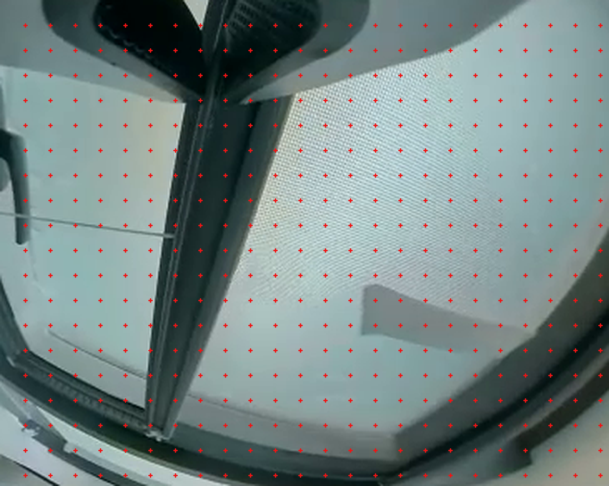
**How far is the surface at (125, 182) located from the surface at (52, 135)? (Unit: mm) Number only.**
92

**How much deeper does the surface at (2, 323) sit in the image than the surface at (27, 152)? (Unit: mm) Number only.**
56

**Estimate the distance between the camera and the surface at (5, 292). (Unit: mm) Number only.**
189

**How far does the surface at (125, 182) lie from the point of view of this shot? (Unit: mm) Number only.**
175

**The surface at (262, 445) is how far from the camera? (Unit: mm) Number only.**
363

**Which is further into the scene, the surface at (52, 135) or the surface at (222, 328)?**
surface at (222, 328)

